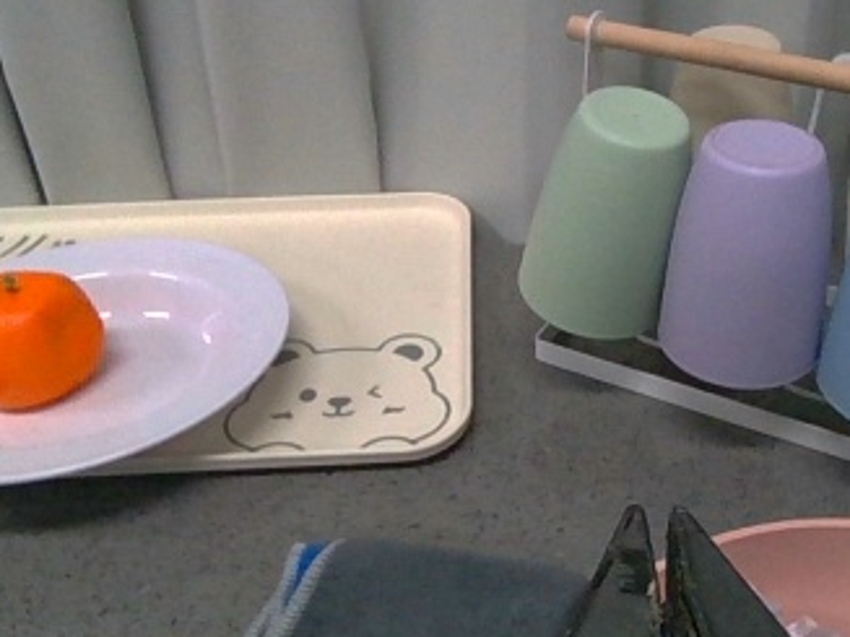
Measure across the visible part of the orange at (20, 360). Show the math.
True size ≈ 7.0 cm
Edges: (20, 271), (20, 409)
Size in the image = 409 − 271 = 138 px
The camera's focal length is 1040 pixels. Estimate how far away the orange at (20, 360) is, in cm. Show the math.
Distance from the camera = focal length × true size / size in the image = 1040 × 7.0 / 138 = 52.8 cm
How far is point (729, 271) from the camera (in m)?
0.45
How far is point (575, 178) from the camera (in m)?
0.48
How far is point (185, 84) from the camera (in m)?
0.67
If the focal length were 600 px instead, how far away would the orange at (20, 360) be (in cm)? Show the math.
Distance from the camera = focal length × true size / size in the image = 600 × 7.0 / 138 = 30.4 cm
